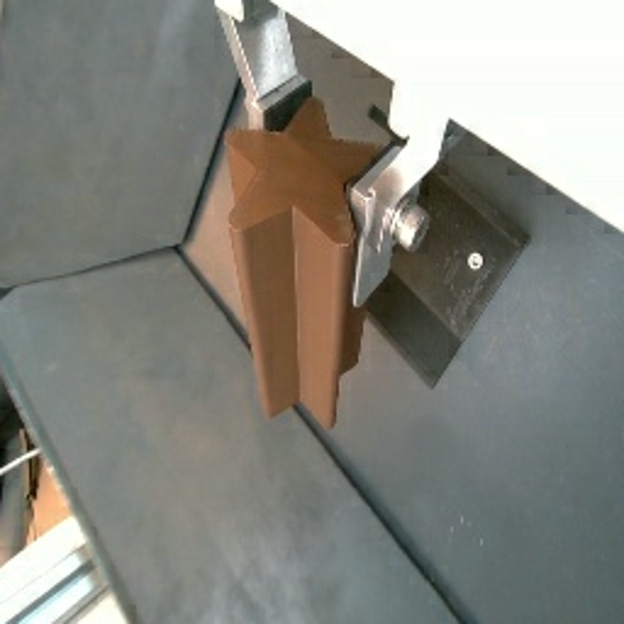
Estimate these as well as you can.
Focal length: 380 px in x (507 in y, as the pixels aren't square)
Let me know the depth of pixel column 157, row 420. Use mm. around 392 millimetres
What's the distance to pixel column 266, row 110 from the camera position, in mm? around 137 millimetres
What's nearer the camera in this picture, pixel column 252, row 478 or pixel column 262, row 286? pixel column 262, row 286
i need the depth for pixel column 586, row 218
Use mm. around 262 millimetres
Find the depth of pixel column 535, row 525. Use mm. around 299 millimetres
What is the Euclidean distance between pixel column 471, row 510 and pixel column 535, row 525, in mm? around 47 millimetres
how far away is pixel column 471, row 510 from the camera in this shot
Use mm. around 323 millimetres
